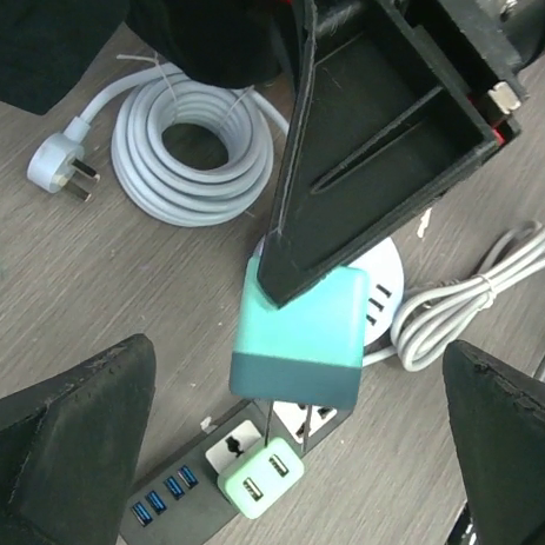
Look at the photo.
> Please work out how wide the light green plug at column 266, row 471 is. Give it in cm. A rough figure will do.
Roughly 3 cm.
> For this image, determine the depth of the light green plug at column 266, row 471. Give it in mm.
Roughly 266 mm.
